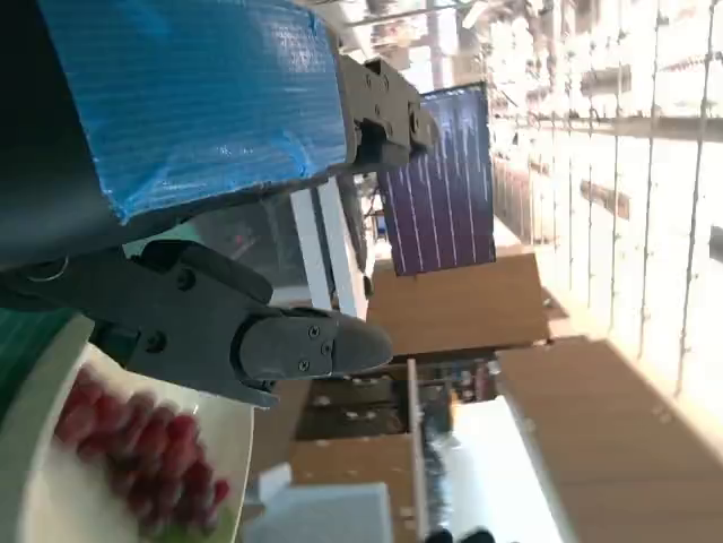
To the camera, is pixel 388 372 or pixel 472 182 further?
pixel 388 372

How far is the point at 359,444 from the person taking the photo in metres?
2.542

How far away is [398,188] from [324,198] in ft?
0.967

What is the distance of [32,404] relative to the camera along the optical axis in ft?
0.759

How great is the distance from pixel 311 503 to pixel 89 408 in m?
0.815

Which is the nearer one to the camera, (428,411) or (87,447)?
(87,447)

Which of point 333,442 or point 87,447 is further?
point 333,442

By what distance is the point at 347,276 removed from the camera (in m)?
1.351

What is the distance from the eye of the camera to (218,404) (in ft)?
1.407

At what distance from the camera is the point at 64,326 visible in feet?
0.919

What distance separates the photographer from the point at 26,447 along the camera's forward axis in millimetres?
212

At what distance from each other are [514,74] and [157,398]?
486.8 cm

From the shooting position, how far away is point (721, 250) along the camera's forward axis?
2.752m

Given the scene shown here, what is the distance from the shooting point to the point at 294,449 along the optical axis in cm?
254.0

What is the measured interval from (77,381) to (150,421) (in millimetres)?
61

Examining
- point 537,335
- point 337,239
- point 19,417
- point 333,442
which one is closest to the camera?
point 19,417

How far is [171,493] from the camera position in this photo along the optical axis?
312mm

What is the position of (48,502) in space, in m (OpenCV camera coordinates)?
(-0.179, 0.131, 0.252)

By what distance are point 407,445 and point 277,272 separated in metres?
1.427

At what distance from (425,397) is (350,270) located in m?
2.147

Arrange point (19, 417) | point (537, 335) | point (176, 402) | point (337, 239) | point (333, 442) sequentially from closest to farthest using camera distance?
point (19, 417)
point (176, 402)
point (337, 239)
point (333, 442)
point (537, 335)

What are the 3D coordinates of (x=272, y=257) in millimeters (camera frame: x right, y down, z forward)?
(-321, -63, 1639)

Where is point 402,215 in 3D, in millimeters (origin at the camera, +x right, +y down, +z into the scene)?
(143, -197, 1485)
